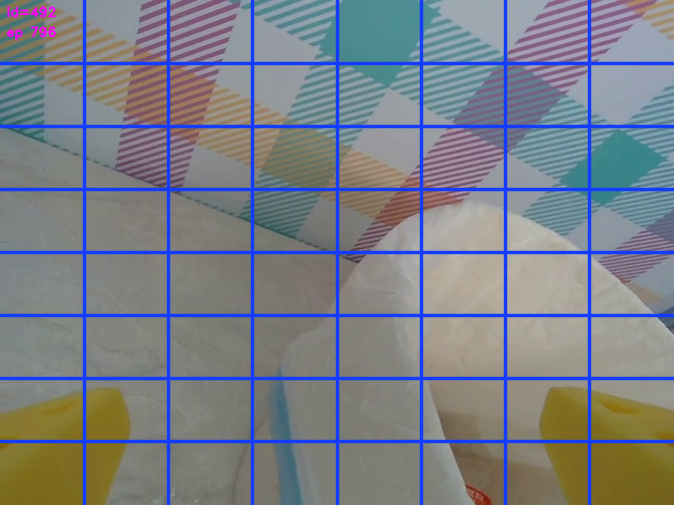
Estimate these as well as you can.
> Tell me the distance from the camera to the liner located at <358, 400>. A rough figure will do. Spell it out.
Fifteen centimetres.
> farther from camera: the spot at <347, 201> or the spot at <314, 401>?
The spot at <347, 201>.
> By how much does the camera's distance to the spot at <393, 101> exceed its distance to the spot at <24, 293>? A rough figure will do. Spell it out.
Eight centimetres.
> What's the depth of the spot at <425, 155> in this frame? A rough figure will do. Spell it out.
Fifty-two centimetres.
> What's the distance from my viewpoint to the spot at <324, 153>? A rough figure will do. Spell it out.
Fifty-two centimetres.
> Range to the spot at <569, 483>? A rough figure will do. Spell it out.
Eight centimetres.
